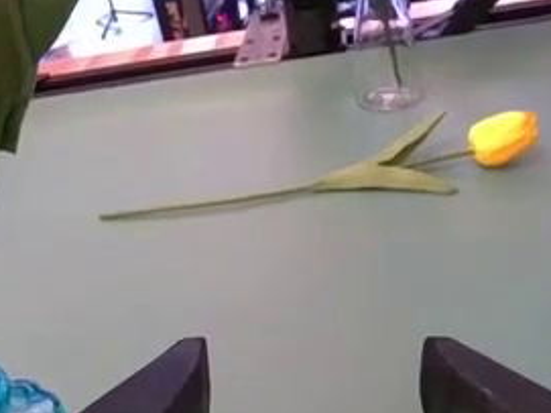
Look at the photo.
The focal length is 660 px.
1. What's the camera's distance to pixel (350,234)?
44.3 cm
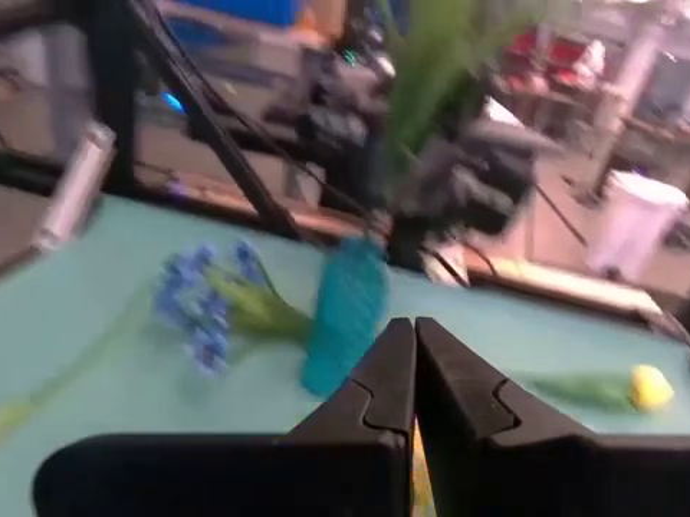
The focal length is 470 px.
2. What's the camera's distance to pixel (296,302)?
48.0 cm
